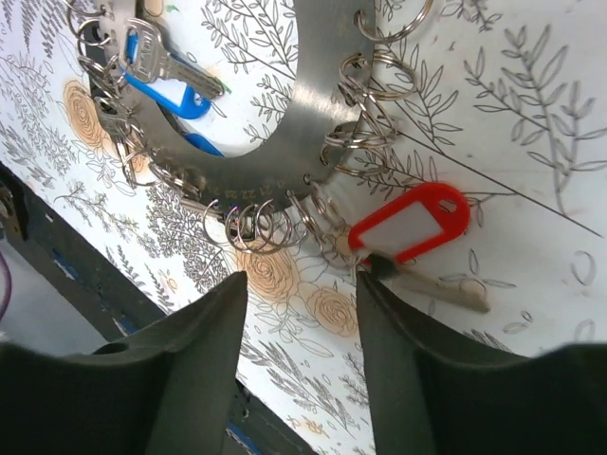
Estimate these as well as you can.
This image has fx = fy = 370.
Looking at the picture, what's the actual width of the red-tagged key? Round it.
2cm.
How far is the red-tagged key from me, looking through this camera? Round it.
13cm.
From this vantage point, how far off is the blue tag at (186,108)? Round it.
16cm.
